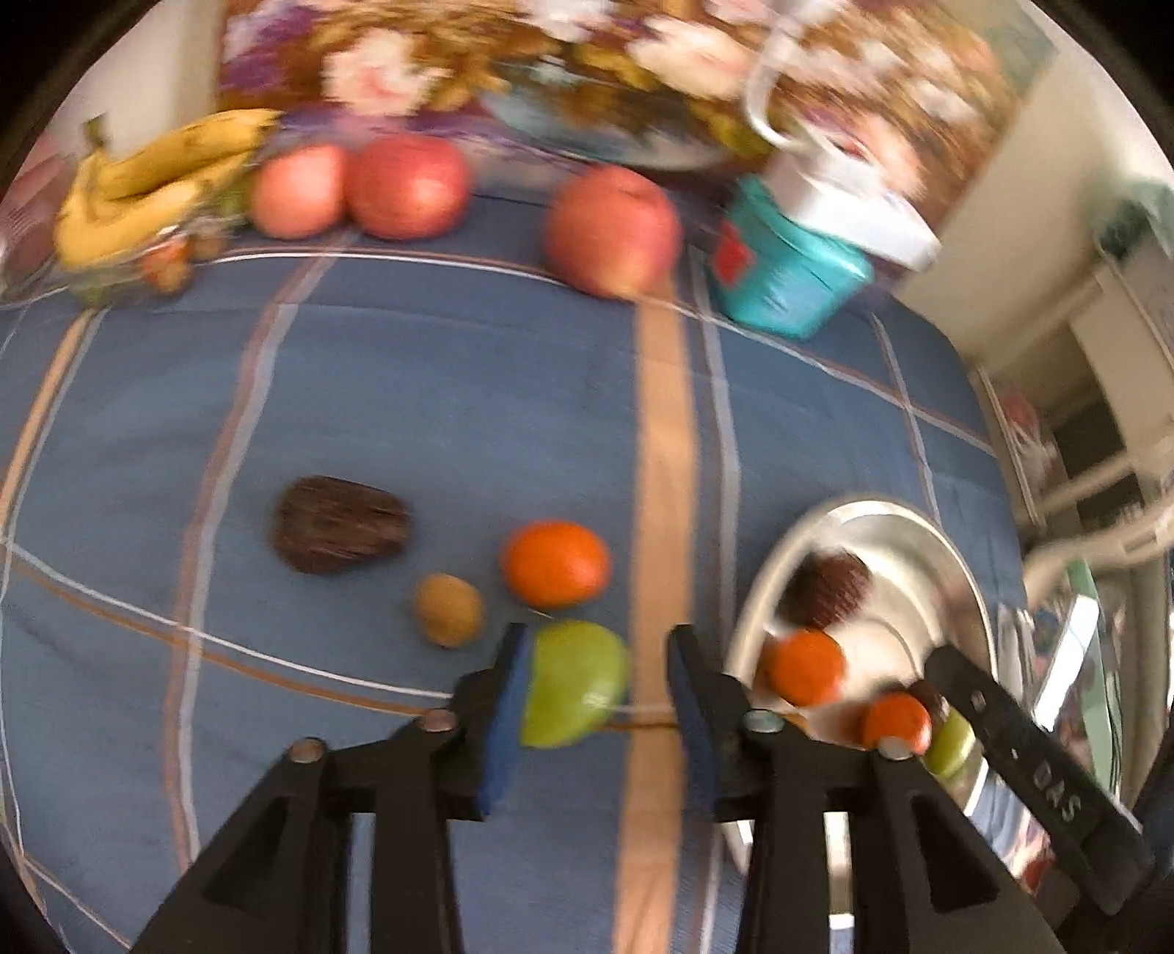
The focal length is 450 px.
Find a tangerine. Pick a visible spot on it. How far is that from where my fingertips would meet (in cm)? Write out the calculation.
Where the fingertips would meet: at (593, 633), depth ≈ 13.1 cm
Tangerine: at (556, 564), depth ≈ 15.3 cm
Ahead = object depth - fingertip depth = 15.3 - 13.1 = 2.2 cm
Right of the fingertips ≈ -1.2 cm
Down from the fingertips ≈ -1.8 cm
Distance = √(ahead² + right² + down²) = √(2.2² + (-1.2)² + (-1.8)²) = 3.1 cm
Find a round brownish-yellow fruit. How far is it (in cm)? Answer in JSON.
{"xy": [450, 607], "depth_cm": 14.9}
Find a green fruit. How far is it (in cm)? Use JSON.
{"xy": [580, 660], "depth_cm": 14.2}
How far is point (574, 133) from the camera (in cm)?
21.5
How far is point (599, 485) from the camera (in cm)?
19.4
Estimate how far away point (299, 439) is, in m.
0.17
